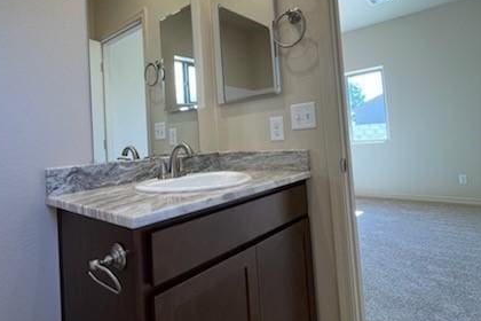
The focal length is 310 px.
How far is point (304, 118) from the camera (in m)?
1.45
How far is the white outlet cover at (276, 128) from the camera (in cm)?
155.2
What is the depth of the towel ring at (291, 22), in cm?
147.9
